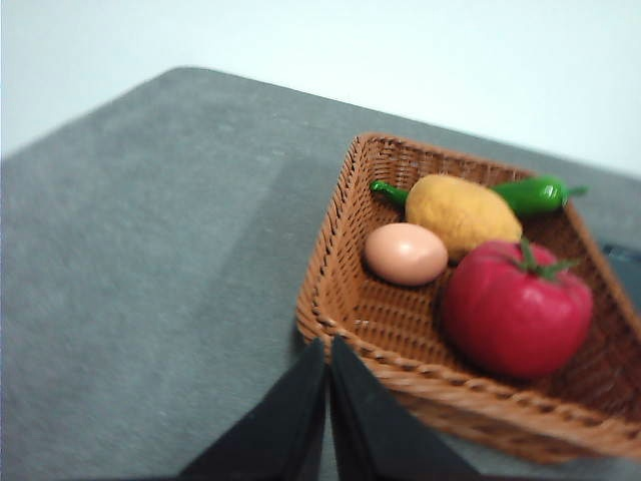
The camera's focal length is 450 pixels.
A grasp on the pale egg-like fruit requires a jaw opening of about 0.058 m.
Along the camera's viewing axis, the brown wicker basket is 0.199 m out.
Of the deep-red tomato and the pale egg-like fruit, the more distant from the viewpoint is the pale egg-like fruit.
